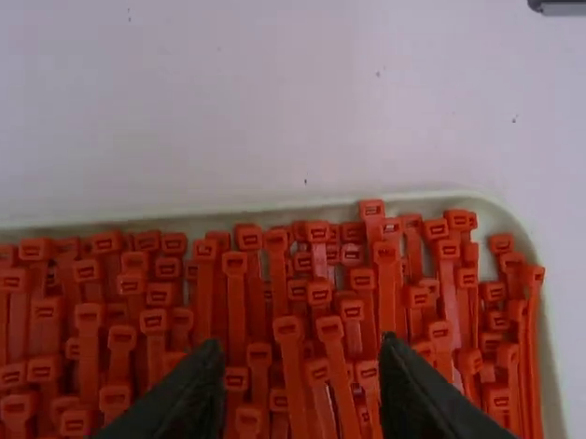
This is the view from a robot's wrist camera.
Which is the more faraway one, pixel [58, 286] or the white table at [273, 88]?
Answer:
white table at [273, 88]
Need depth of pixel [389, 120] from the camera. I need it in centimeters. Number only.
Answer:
16.9
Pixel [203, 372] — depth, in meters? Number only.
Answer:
0.075
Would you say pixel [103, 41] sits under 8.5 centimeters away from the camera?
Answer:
nope
